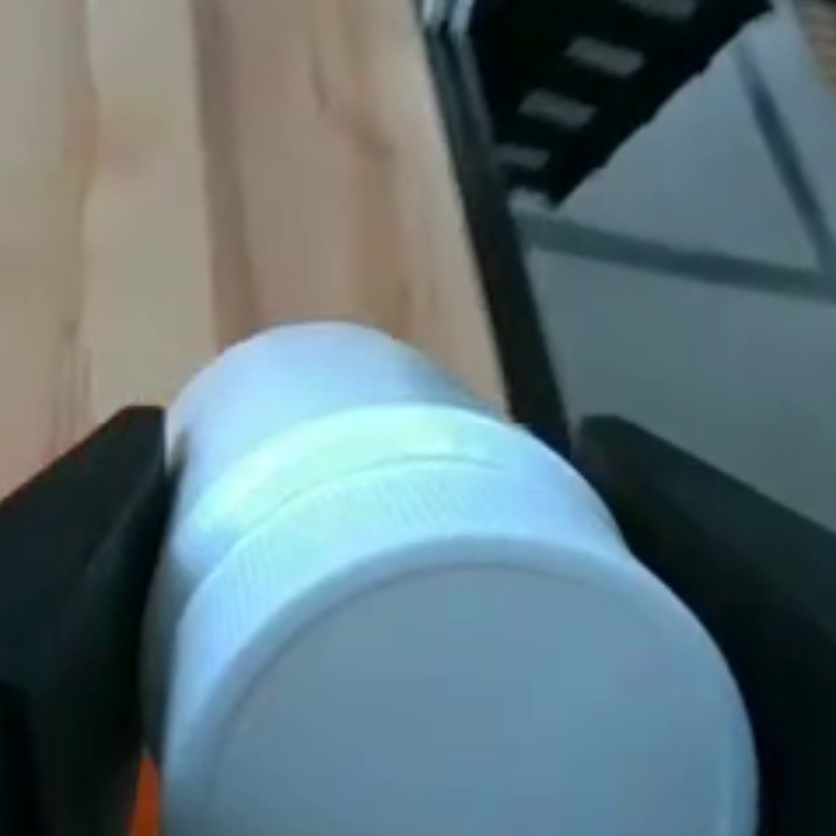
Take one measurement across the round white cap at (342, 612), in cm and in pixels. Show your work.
Actual size ≈ 3.7 cm
Edges: (152, 612), (687, 612)
Size in pixels = 687 - 152 = 535 px
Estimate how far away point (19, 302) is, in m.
0.293
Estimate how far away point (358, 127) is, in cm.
38.9
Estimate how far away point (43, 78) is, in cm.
33.9
